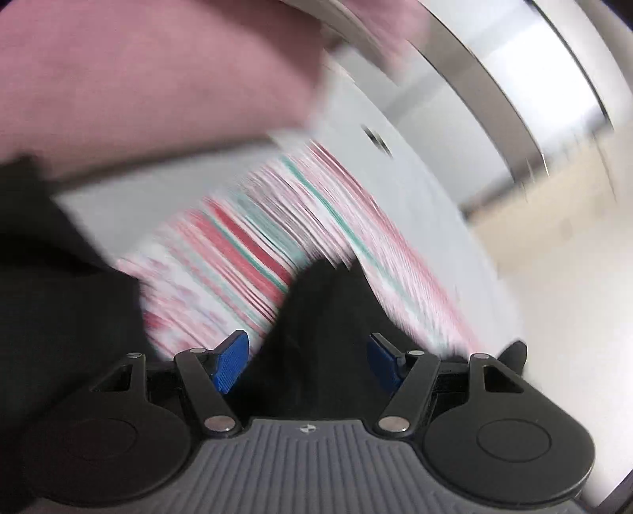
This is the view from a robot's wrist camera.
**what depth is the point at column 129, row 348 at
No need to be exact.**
About 14 cm

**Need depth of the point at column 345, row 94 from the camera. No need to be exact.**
About 79 cm

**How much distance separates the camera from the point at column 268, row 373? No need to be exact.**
About 20 cm

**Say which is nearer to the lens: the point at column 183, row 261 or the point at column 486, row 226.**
The point at column 183, row 261

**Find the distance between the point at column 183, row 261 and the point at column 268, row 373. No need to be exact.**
About 10 cm

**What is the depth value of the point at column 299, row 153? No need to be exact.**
About 39 cm

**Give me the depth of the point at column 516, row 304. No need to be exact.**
About 130 cm

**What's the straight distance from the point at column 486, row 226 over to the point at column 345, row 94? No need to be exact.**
About 194 cm

